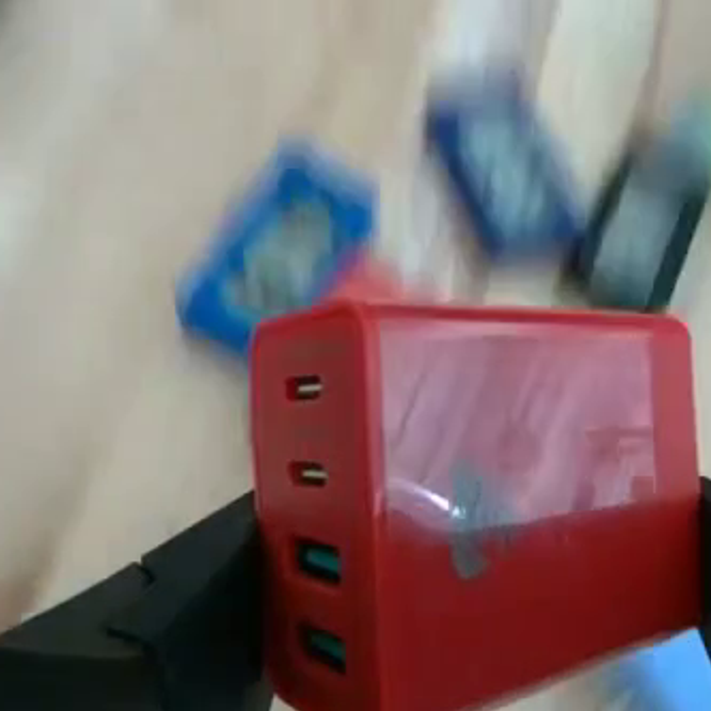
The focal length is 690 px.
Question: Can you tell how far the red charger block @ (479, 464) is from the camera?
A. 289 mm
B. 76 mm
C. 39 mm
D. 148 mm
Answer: B. 76 mm

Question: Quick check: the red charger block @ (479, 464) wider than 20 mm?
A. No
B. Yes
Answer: B. Yes

